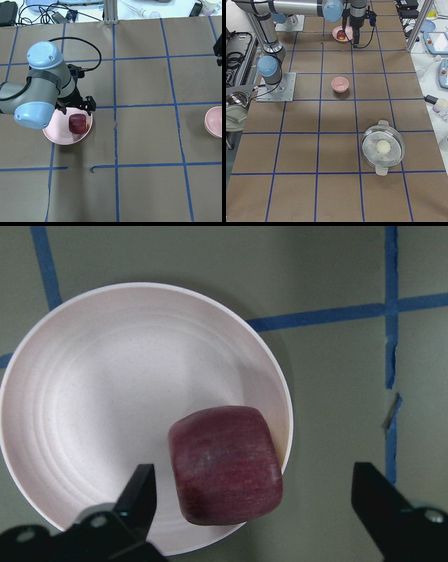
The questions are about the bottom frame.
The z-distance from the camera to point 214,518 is 18.8 centimetres.
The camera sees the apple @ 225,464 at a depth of 18.1 centimetres.
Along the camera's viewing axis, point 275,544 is 28.7 centimetres out.
